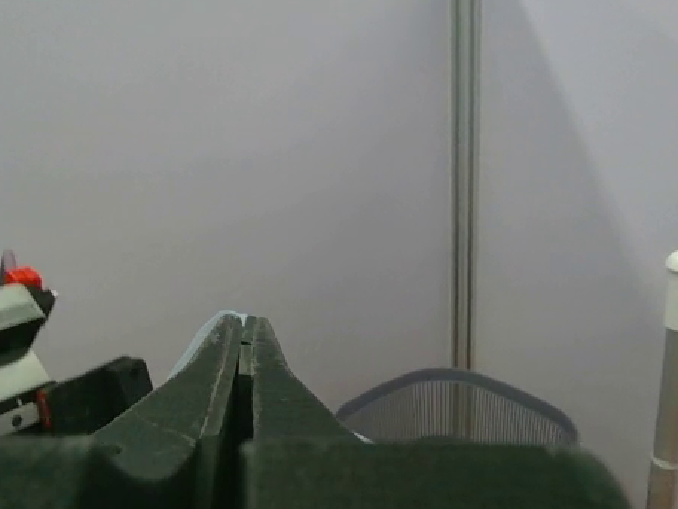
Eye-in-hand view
Operator: For this image, determine the depth of point (641, 493). In cm, please. Roughly is fine.
Robot: 87
Operator: Tell me how far into the scene point (54, 134) sits, measured from the camera. In cm, please. Roughly is fine.
Robot: 70
Operator: How do point (351, 183) and point (208, 54) compare, which is closer to the camera?
Robot: point (208, 54)
Operator: Compute the norm of the vector from point (641, 493) to point (351, 183). In cm, please. Roughly is fine.
Robot: 56
Operator: Could you tell me how far apart point (27, 146) and point (61, 6) really are, in cm? Roughly is fine.
Robot: 16
Operator: Can you tell how far point (61, 6) is from the camera, in cm? Roughly is fine.
Robot: 67
Operator: Point (403, 31) is it farther from camera than point (27, 146)?
Robot: Yes
